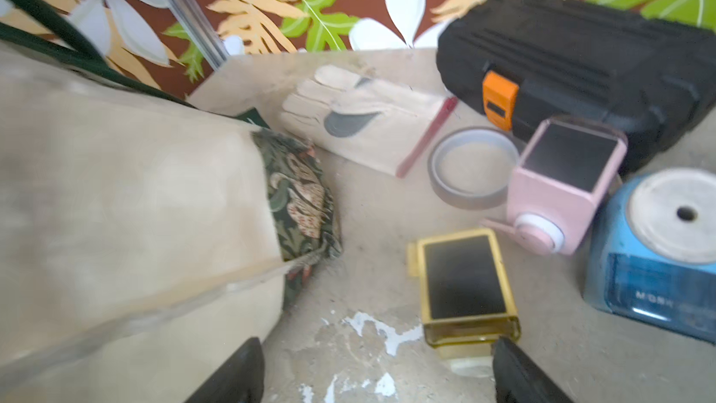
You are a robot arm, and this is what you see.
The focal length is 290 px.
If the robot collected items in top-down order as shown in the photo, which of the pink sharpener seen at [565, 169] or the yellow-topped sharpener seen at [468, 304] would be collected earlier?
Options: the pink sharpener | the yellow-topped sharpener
the pink sharpener
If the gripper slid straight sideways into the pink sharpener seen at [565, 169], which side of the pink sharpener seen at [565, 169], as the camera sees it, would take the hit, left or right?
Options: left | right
left
